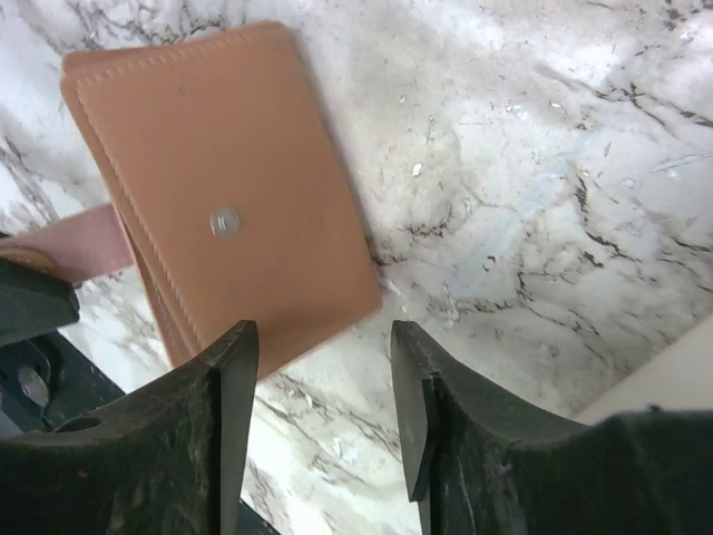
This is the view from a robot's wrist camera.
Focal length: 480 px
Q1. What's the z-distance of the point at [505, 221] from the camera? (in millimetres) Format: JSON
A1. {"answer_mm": 160}

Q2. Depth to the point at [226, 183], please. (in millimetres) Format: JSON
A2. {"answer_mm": 149}

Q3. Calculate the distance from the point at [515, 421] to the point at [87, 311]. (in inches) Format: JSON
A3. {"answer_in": 10.9}

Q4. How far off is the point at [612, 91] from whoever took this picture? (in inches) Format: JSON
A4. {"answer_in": 5.3}

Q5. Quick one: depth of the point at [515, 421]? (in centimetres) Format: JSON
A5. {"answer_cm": 7.2}

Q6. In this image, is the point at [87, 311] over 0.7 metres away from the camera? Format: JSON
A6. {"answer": false}

